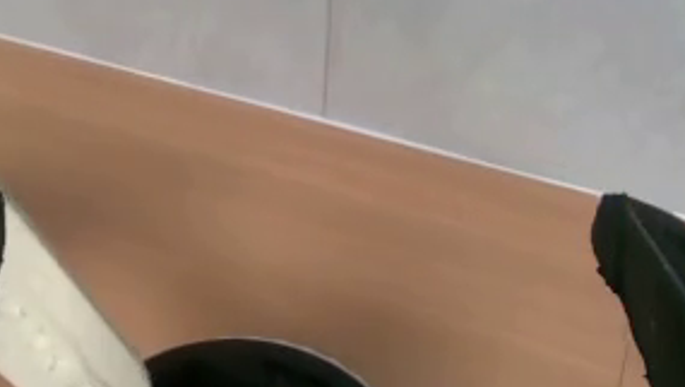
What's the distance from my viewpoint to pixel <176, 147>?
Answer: Roughly 81.2 cm from the viewpoint.
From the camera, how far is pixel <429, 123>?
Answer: The camera is 78.7 cm from pixel <429, 123>.
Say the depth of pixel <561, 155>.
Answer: 75.7 cm or so.
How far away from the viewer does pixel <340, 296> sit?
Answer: Maybe 66.4 cm.
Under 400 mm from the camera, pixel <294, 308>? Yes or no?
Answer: No
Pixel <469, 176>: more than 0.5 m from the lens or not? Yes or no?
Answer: Yes
